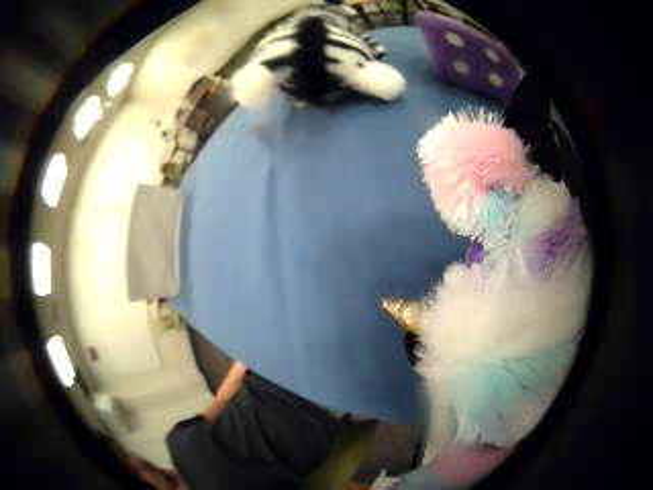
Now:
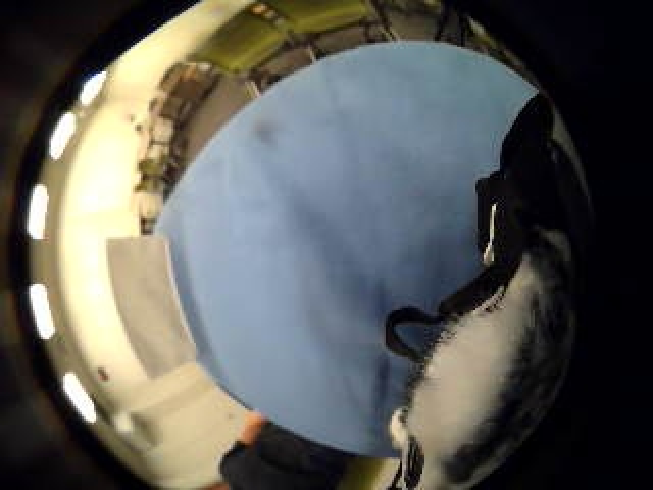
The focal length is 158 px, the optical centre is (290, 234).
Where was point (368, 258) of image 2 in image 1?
[267, 120]
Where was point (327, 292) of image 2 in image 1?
[252, 143]
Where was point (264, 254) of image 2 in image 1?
[232, 147]
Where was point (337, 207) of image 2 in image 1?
[260, 111]
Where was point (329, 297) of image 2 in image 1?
[252, 145]
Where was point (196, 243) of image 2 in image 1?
[201, 175]
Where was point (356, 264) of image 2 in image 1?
[263, 124]
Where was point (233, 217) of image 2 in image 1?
[224, 142]
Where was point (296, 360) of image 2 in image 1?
[234, 203]
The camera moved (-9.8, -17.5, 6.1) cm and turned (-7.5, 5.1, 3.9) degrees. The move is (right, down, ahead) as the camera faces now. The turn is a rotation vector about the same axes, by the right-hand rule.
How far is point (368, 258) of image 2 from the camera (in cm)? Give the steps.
Match in image 1: (267, 120)
Lens distortion: too large to triangulate
Depth ≈ 8.4 cm
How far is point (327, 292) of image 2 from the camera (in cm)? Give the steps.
Match in image 1: (252, 143)
Lens distortion: too large to triangulate
Depth ≈ 10.0 cm
